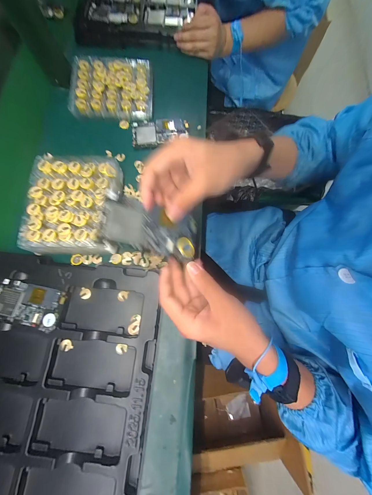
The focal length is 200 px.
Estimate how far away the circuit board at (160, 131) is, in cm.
43.1
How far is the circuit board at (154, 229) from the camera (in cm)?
25.1
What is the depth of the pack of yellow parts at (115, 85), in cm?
43.9
